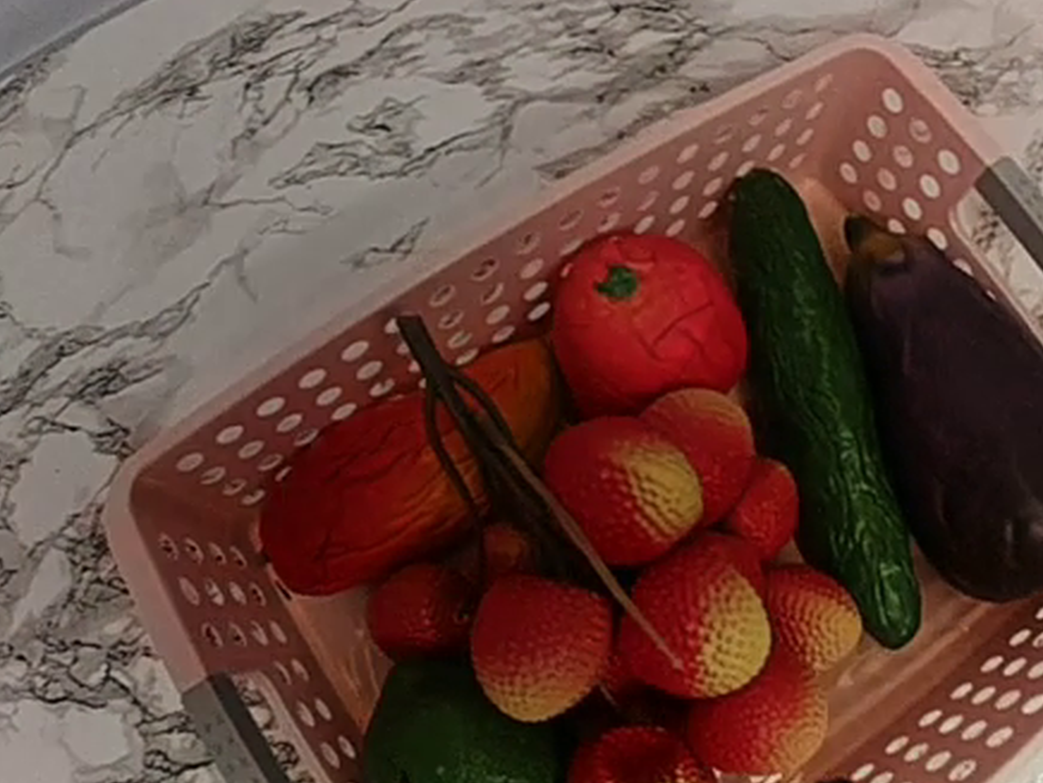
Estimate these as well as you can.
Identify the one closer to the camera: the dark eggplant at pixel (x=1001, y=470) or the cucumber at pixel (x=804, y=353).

The dark eggplant

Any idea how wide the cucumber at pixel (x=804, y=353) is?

36 mm

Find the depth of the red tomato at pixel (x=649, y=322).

234 mm

